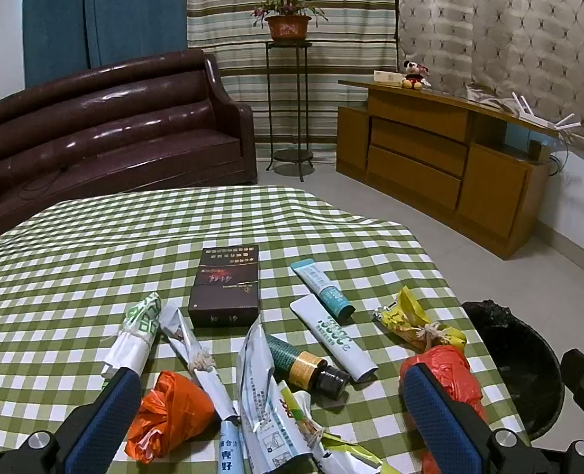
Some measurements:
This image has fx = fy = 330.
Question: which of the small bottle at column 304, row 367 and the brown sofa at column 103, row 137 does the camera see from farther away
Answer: The brown sofa.

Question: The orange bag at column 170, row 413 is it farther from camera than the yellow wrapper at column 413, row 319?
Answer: No.

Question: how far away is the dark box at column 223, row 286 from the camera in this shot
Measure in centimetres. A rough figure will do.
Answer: 25 cm.

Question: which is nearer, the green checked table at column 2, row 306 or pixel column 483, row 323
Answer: The green checked table at column 2, row 306.

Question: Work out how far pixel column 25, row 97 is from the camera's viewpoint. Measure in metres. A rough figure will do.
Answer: 1.39 m.

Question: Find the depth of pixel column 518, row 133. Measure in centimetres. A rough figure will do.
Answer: 139 cm.

